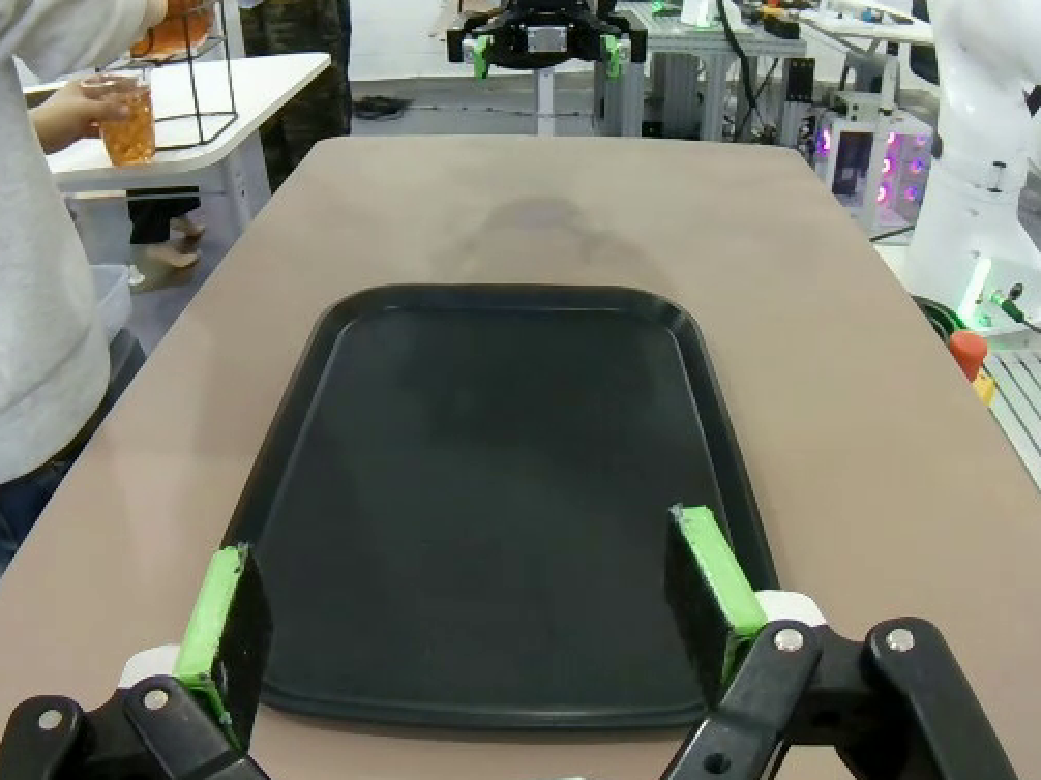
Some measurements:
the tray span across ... 269mm
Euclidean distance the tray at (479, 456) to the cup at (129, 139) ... 637mm
